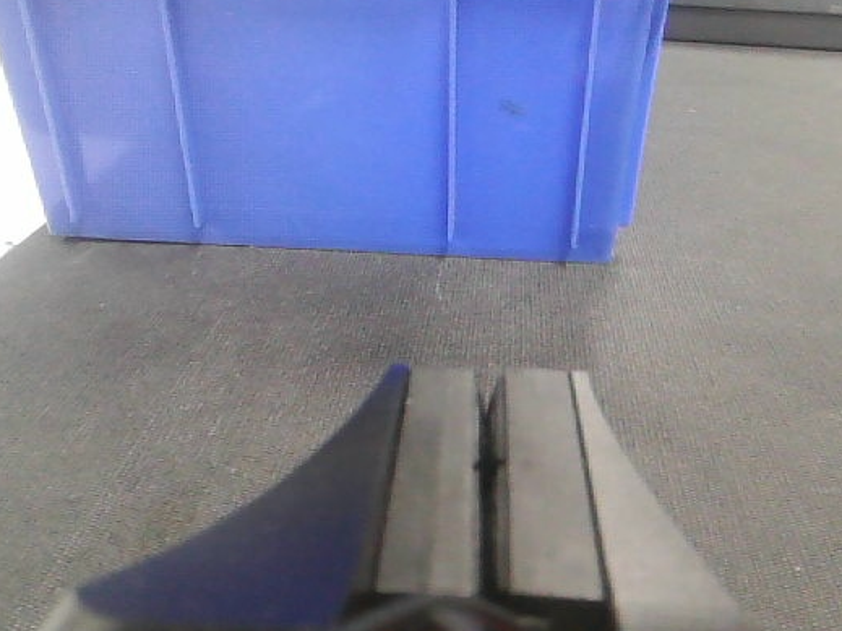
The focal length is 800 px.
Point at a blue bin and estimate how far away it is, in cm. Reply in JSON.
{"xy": [388, 75], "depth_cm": 38.6}
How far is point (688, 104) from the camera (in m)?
0.759
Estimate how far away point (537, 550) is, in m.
0.081
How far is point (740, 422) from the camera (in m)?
0.325
